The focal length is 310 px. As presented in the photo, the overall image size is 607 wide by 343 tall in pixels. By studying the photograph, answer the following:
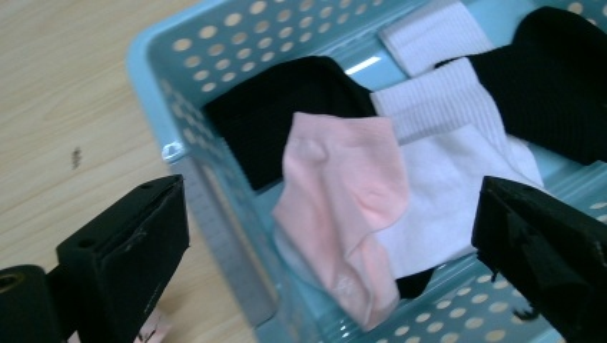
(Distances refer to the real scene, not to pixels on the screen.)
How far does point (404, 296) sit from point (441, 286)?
0.090ft

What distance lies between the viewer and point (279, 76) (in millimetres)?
221

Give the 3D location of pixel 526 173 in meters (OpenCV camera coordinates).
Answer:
(0.147, 0.001, 0.204)

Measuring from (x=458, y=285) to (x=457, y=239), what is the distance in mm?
30

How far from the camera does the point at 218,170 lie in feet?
0.563

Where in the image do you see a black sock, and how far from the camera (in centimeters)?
[279,107], 22.0 centimeters

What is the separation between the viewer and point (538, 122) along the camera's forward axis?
0.659 ft

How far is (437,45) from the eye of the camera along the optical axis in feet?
0.759

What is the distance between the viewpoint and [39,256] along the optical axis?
211mm

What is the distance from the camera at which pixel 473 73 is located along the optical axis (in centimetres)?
20.4

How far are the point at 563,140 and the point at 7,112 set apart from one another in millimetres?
391

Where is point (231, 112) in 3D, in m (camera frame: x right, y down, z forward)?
(-0.050, -0.042, 0.216)

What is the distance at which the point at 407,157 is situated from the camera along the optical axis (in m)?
0.199

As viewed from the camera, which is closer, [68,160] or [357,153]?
[357,153]

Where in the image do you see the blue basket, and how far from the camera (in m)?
(215,215), 0.134 m

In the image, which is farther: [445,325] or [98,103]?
[98,103]

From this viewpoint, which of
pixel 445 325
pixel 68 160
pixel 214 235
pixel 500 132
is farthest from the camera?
pixel 68 160

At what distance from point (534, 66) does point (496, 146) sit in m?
0.068

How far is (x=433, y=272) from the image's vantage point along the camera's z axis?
0.644 ft
